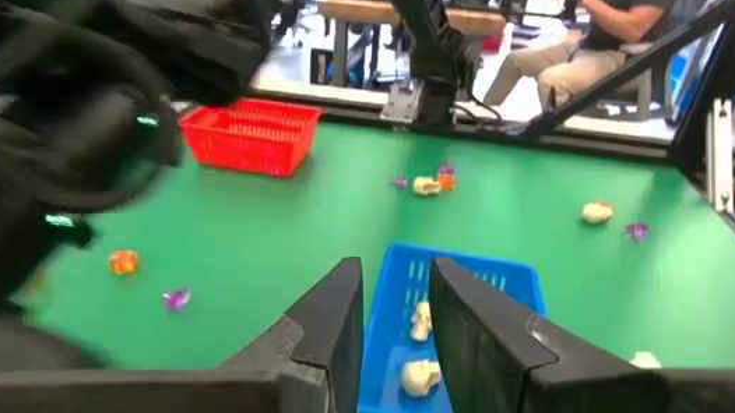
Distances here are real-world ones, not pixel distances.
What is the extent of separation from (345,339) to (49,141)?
12.8 cm

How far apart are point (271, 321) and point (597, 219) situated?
1.239 ft

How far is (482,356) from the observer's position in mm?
72

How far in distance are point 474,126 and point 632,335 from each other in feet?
1.307

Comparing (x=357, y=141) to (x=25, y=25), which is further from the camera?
(x=357, y=141)

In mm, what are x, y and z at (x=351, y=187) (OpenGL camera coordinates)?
(-20, 23, -553)

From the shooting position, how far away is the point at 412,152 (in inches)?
25.52

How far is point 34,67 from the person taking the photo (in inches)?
5.55

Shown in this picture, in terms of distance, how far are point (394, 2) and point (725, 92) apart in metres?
0.453

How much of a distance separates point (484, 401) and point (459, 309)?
0.62 inches

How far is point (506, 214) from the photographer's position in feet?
1.733

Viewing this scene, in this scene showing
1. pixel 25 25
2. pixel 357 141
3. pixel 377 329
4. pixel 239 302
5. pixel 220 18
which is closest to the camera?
pixel 25 25

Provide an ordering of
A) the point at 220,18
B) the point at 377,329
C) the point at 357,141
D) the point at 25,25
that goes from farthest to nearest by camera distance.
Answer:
the point at 357,141 → the point at 377,329 → the point at 220,18 → the point at 25,25

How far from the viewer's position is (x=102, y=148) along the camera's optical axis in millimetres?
149

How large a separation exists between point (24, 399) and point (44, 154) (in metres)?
0.132

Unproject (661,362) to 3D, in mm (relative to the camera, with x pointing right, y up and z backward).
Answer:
(229, -121, -357)

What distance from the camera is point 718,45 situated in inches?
22.84

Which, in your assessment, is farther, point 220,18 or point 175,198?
point 175,198

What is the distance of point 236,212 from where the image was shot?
0.485 metres

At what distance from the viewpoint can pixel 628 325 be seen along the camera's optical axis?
390mm

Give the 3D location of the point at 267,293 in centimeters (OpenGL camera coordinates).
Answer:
(-8.6, -7.5, -38.5)

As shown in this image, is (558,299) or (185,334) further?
(558,299)

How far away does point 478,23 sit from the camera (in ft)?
5.609
